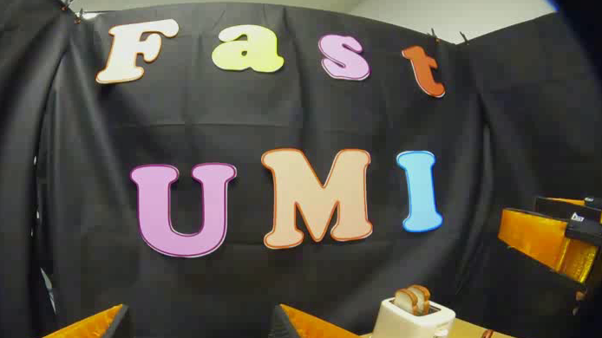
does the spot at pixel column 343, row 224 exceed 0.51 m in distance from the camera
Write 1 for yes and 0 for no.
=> 1
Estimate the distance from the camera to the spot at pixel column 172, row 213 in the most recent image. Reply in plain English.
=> Around 0.668 m.
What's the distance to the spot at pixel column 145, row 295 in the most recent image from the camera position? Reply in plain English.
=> It's about 0.581 m away.
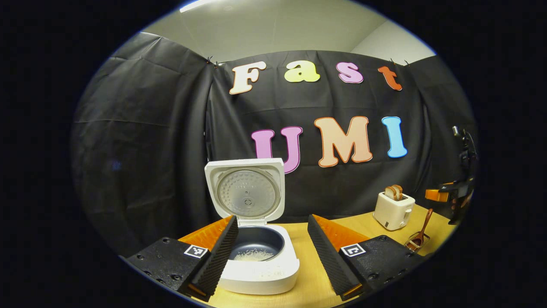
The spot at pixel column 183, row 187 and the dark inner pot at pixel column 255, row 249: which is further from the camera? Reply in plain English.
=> The spot at pixel column 183, row 187 is further away.
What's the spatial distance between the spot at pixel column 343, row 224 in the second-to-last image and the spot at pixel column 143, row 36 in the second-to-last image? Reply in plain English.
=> It comes to 0.962 m.
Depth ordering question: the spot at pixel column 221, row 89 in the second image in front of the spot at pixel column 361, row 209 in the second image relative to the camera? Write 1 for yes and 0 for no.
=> 0
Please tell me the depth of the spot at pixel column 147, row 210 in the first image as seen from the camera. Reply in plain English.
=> Approximately 0.637 m.
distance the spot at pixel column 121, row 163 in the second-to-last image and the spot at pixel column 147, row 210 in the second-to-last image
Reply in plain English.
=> Somewhere around 0.177 m.
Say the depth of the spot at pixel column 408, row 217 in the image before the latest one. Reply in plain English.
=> I'd estimate 0.819 m.
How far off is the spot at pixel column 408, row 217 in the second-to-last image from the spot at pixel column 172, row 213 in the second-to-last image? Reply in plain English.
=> Estimated: 0.702 m.
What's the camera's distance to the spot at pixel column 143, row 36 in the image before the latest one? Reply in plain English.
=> Around 0.763 m.
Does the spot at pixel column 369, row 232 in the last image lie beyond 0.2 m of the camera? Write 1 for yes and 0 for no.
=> 1
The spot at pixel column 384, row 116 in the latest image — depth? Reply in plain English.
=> I'd say 0.615 m.
